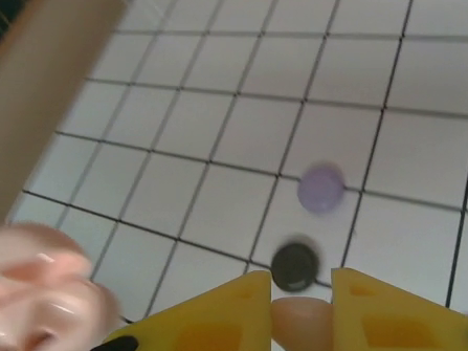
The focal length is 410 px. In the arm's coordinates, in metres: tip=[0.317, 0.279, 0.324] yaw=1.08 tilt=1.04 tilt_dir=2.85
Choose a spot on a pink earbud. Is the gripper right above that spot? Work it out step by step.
Pink earbud: pixel (301, 330)
Where the gripper would land: (302, 293)
Offset right in the image ≈ -0.001 m
Offset up in the image ≈ -0.007 m
Image right, in the arm's axes = (cos(yaw), sin(yaw)) = (cos(1.08), sin(1.08)) = (0.471, 0.882)
Image up, in the arm's axes = (-sin(yaw), cos(yaw)) = (-0.882, 0.471)
Move = offset right · image right + offset up · image up = -0.001 · (0.471, 0.882) + (-0.007) · (-0.882, 0.471) = (0.006, -0.004) m
New position = tip + move = (0.317, 0.279) + (0.006, -0.004) = (0.323, 0.275) m
Length of the move = √(0.006² + (-0.004)²) = 0.007 m
Lined up (within 0.02 m)? 0.007 < 0.02, so yes
